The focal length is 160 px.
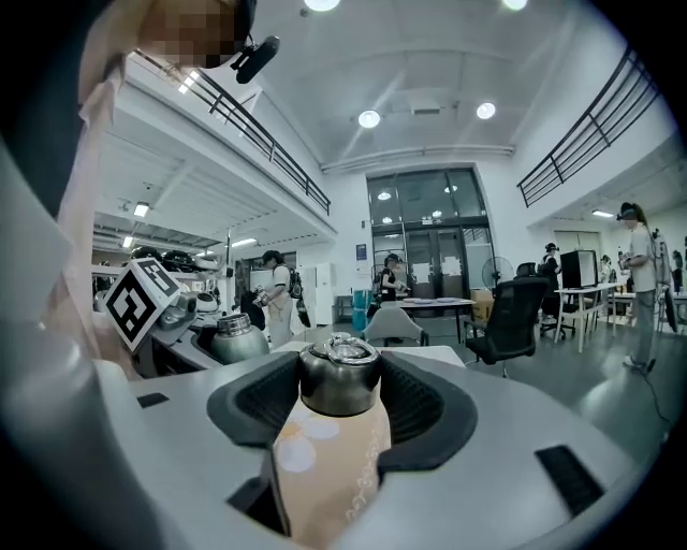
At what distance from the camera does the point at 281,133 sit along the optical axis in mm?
2764

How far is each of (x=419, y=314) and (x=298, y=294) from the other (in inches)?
124.89

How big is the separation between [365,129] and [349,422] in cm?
513.9

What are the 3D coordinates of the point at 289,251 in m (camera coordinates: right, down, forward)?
(-1.643, -0.644, 4.952)

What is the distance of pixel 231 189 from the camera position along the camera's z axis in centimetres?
212.6

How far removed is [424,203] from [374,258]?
221.5 centimetres

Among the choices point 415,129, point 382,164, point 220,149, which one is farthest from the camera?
point 382,164

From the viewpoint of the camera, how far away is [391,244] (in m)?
4.328

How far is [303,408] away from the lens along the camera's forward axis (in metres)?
0.290

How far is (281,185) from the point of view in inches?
89.77

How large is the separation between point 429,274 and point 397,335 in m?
3.332

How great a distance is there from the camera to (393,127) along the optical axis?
3.253 meters

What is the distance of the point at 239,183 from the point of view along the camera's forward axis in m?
1.745

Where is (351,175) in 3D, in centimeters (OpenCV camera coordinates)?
(32.3, -302.5, 460.9)

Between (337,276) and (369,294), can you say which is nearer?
(369,294)

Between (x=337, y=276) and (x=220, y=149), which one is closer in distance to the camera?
(x=220, y=149)

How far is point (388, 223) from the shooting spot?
14.374 ft

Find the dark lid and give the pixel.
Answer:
[340,377]
